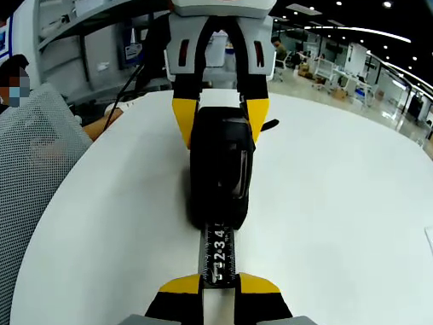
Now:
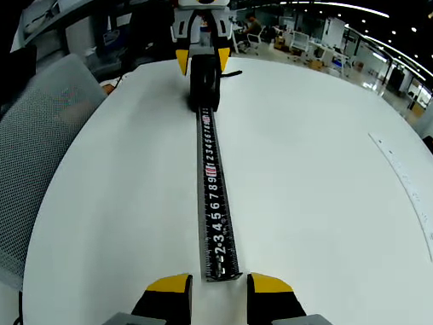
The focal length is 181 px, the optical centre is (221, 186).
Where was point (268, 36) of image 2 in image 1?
[292, 62]
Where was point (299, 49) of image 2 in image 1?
[323, 77]
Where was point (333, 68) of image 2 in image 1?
[356, 98]
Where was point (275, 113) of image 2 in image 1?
[330, 225]
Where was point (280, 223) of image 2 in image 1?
out of view
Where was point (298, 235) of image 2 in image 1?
out of view
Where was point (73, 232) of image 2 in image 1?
out of view
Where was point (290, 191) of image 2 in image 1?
out of view
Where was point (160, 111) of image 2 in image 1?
[145, 210]
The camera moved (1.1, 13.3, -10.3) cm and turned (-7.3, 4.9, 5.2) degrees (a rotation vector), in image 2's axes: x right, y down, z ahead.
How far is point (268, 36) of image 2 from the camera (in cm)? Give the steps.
In image 1: (292, 62)
Lens distortion: too large to triangulate
Estimated depth ≈ 352.4 cm
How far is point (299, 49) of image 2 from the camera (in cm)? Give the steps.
In image 1: (323, 77)
Lens distortion: too large to triangulate
Estimated depth ≈ 331.6 cm
